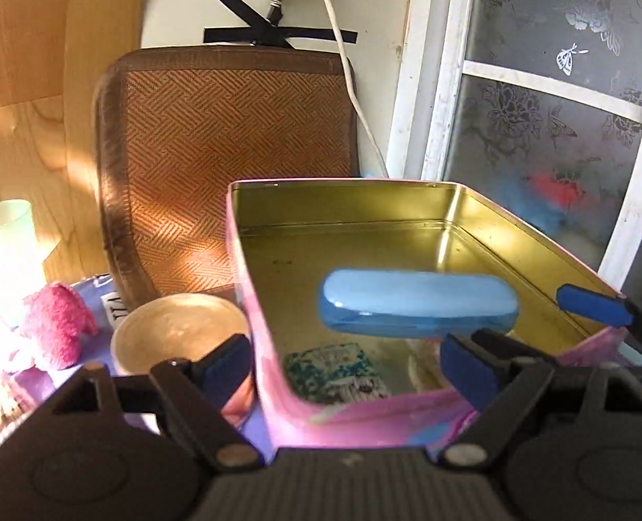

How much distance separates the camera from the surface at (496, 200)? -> 56.1 centimetres
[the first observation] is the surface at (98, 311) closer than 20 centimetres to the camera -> No
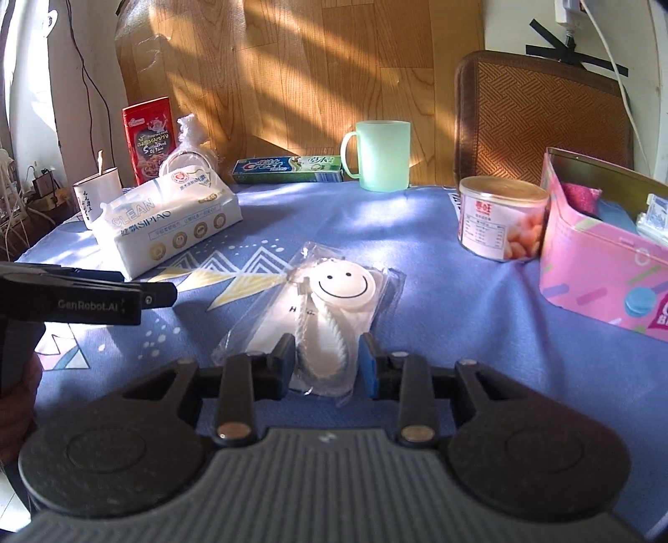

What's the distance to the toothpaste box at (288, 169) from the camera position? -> 49.7 centimetres
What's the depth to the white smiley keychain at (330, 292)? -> 16.9 centimetres
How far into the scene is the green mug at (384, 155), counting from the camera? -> 40.9 centimetres
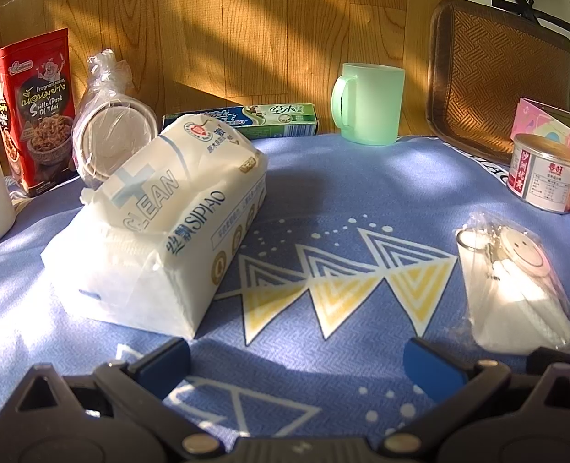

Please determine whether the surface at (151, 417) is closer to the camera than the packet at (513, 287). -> Yes
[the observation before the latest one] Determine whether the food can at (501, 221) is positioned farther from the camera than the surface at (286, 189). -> No
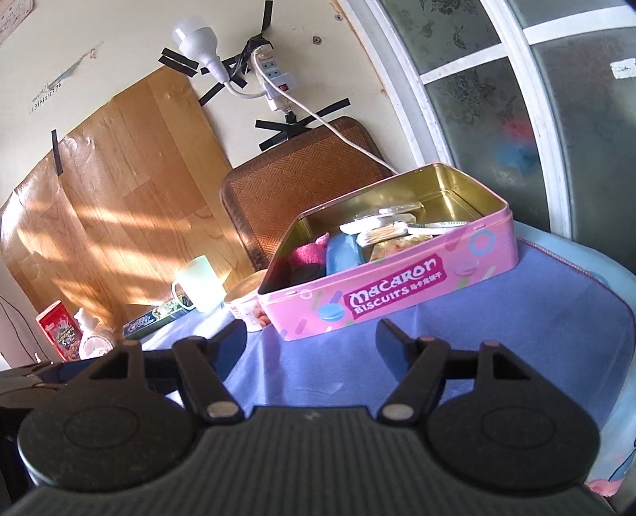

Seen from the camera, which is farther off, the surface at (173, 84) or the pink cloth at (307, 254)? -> The surface at (173, 84)
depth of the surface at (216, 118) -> 58.8 centimetres
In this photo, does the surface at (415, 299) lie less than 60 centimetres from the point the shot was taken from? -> Yes
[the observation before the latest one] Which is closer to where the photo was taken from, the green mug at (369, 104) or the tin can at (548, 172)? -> The tin can
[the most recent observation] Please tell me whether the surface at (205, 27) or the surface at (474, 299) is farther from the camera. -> The surface at (205, 27)
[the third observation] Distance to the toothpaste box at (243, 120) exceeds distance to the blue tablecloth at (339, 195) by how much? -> 14.5 centimetres
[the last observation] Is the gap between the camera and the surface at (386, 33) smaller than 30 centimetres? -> No
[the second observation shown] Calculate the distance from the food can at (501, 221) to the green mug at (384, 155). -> 23.3 centimetres
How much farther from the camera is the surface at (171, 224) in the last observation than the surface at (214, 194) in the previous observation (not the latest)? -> 45.8 centimetres
